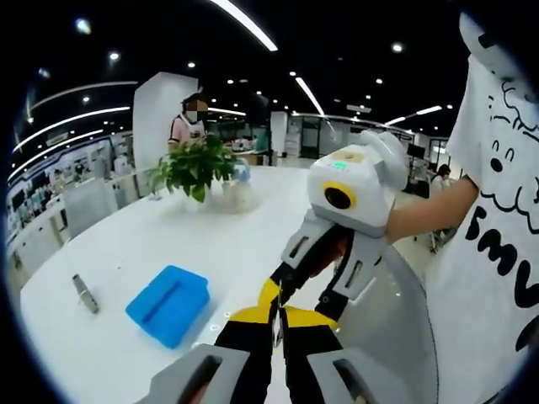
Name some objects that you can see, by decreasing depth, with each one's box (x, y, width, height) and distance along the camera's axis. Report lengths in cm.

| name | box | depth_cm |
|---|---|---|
| green potted plant | [150, 135, 86, 68] | 58.1 |
| blue plastic tray | [125, 265, 85, 83] | 29.7 |

